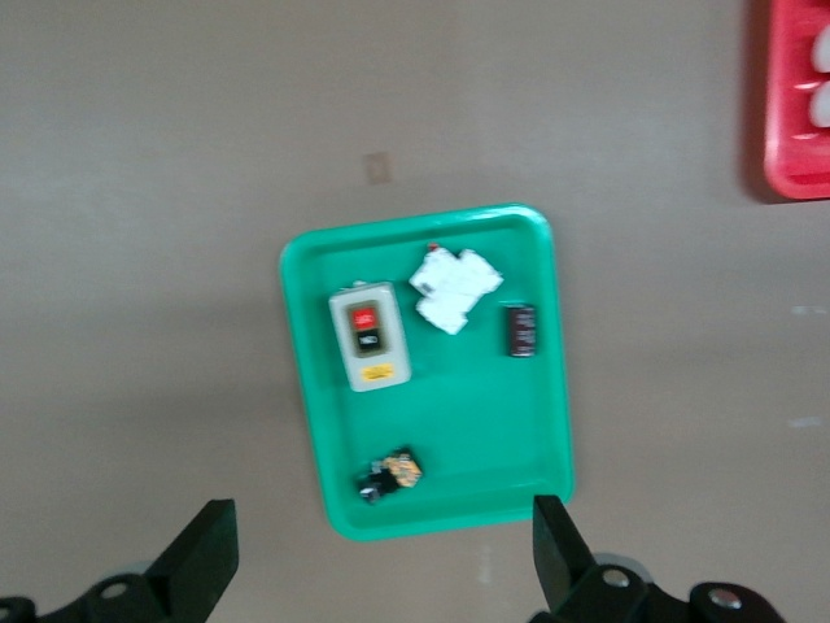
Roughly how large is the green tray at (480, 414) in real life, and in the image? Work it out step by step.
Actual span ≈ 32.6 cm
Edge pixels: (411, 217), (452, 527)
Span in the image = √((452 − 411)² + (527 − 217)²) = 313 px
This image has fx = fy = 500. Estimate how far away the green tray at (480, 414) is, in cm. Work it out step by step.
Depth = focal length × actual span ÷ span in the image = 500 × 32.6 ÷ 313 = 52.1 cm
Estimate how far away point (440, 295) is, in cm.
48.3
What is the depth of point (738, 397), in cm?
53.9
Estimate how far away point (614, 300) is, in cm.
51.9
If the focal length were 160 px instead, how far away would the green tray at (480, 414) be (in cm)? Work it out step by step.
Depth = focal length × actual span ÷ span in the image = 160 × 32.6 ÷ 313 = 16.7 cm
